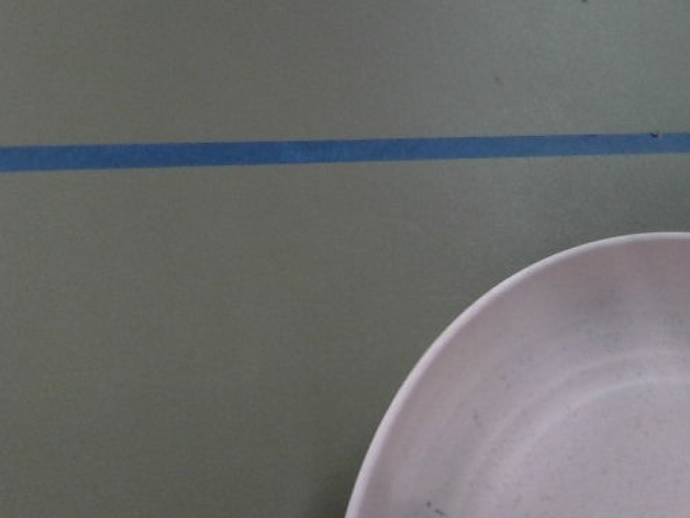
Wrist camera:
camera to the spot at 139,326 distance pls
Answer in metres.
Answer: 0.199 m
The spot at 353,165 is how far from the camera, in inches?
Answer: 9.3 in
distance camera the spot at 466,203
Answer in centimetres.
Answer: 23.4 cm
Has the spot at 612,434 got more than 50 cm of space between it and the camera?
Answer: no
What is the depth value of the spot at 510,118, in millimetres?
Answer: 255 mm
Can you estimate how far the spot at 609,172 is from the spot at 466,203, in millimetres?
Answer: 62 mm
